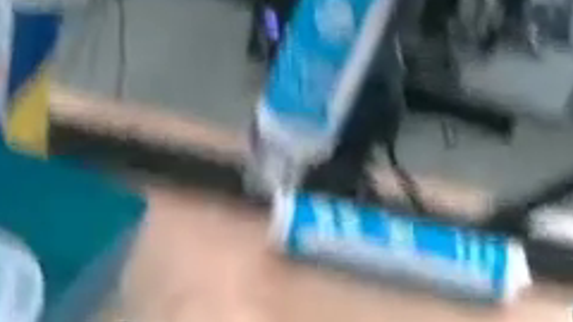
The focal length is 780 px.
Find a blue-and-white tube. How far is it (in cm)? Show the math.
Position in the image: (414, 251)
Edges: (273, 220), (527, 278)
Apparent size = √((527 − 273)² + (278 − 220)²) = 261 px
True size ≈ 21.6 cm
Distance from the camera = focal length × true size ÷ apparent size = 780 × 21.6 ÷ 261 = 64.6 cm
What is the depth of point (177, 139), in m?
0.81
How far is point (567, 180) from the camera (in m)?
0.69
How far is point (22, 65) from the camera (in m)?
0.60
